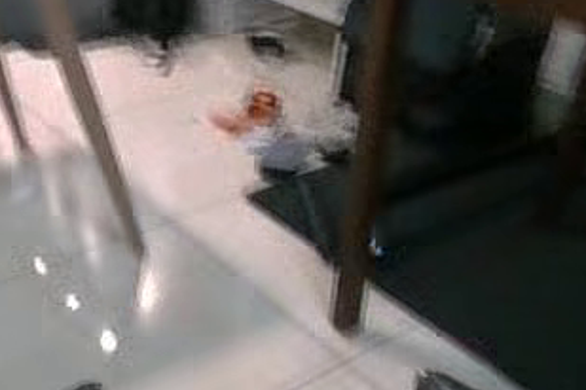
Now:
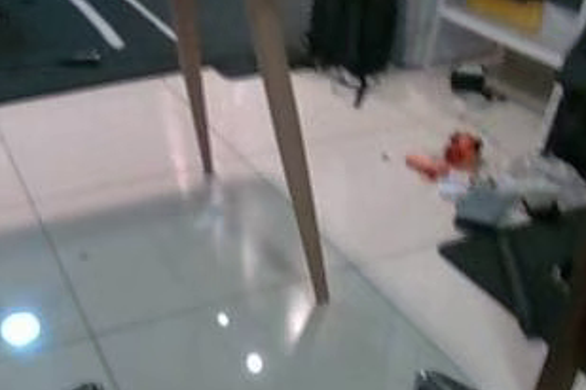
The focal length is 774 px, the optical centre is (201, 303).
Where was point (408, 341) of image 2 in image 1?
[223, 281]
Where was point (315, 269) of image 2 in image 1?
[128, 225]
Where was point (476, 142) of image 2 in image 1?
[275, 99]
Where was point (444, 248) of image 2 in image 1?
[250, 196]
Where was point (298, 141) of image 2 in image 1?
[96, 101]
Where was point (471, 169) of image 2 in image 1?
[272, 123]
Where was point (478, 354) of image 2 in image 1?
[286, 285]
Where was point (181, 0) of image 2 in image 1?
out of view
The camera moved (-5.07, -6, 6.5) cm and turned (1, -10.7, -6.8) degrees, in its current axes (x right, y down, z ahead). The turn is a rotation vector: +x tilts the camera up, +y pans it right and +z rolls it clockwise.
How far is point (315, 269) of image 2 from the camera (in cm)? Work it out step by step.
Match in image 1: (128, 225)
Lens distortion: small
Corrected for the turn = (128, 225) rotated by (-1, 10.7, 6.8) degrees = (282, 239)
Shift in x = 282 - 315 = -33 px
Pixels from centre = 282 - 201 = 81 px
Depth = (focal length × move right - pixels from centre × move ahead) / shift = (774 × (-5.07) - 81 × 6.5) / (-33) = (-3924.18 - 526.5) / (-33) = -4450.68 / (-33) = 134.9 cm
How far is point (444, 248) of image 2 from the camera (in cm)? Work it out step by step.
Match in image 1: (250, 196)
Lens distortion: small
Corrected for the turn = (250, 196) rotated by (-1, 10.7, 6.8) degrees = (410, 222)
Shift in x = 410 - 444 = -34 px
Pixels from centre = 410 - 201 = 209 px
Depth = (focal length × move right - pixels from centre × move ahead) / shift = (774 × (-5.07) - 209 × 6.5) / (-34) = (-3924.18 - 1358.5) / (-34) = -5282.68 / (-34) = 155.4 cm
